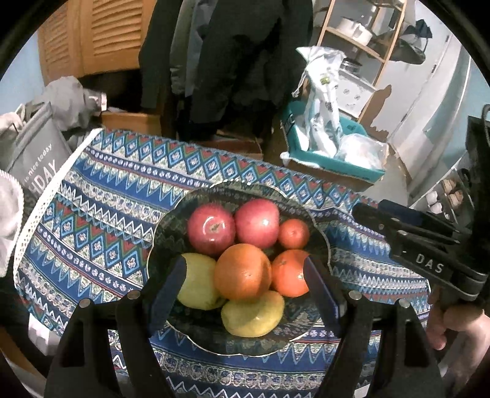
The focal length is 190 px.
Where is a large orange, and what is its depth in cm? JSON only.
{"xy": [242, 270], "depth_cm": 17.2}
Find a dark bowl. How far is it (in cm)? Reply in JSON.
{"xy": [203, 326], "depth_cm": 20.1}
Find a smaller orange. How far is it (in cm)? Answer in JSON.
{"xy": [288, 279], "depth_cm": 21.9}
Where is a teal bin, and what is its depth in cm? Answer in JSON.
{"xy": [295, 108], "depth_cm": 55.5}
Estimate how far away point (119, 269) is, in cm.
22.8
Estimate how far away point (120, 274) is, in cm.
22.4
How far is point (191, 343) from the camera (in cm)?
19.0
